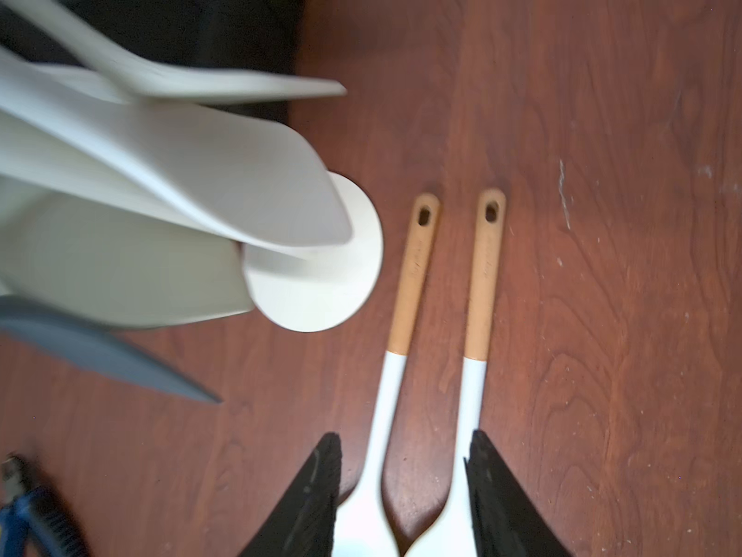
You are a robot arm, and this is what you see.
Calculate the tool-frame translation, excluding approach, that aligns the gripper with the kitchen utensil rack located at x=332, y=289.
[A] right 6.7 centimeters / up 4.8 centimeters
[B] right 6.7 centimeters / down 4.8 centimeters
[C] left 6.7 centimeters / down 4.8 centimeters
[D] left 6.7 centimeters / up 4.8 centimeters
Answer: C
